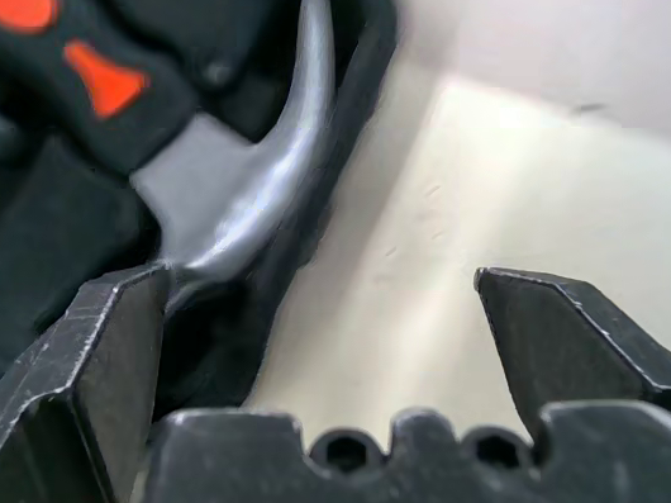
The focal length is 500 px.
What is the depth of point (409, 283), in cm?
11.8
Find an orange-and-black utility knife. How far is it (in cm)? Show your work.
Position in the image: (122, 98)
Opposite edges: (24, 84), (98, 5)
Apparent size = √((98 - 24)² + (84 - 5)²) = 108 px
Real size ≈ 2.7 cm
Distance from the camera = focal length × real size / apparent size = 500 × 2.7 / 108 = 12.5 cm
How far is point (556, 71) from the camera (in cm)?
12.7
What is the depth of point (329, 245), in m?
0.122
